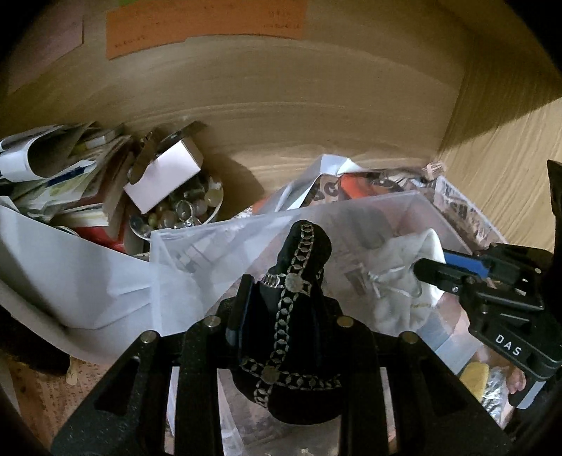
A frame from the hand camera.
[request] Find the distance between the black velvet pouch and the camera.
[reply] The camera is 0.087 metres from the black velvet pouch.
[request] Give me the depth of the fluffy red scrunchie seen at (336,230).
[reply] This image doesn't seem to have a fluffy red scrunchie in it.
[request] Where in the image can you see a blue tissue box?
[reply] The camera can't see the blue tissue box from here.
[request] At which pixel can you see a white box, and how far away, in metres?
[reply] (164,178), 0.167 metres
